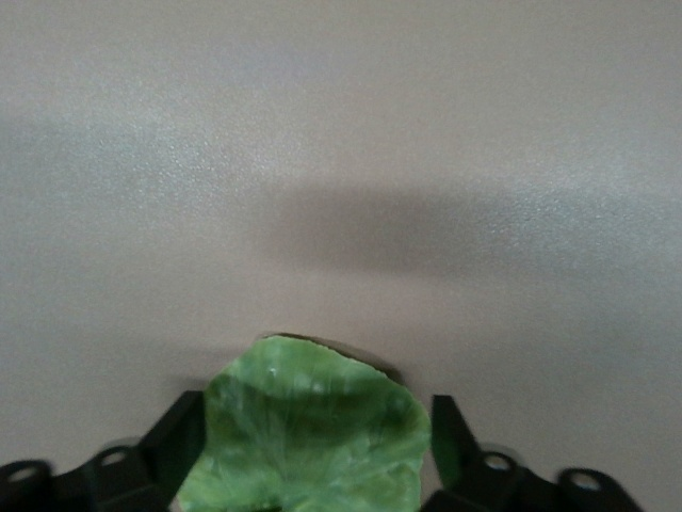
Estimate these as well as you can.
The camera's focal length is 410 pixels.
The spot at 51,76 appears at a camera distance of 13.9 centimeters.
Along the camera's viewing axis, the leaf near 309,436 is 15.0 centimeters out.
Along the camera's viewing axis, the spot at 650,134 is 14.8 centimeters out.
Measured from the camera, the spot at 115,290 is 15.1 centimeters away.
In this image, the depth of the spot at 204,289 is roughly 15.2 centimeters.
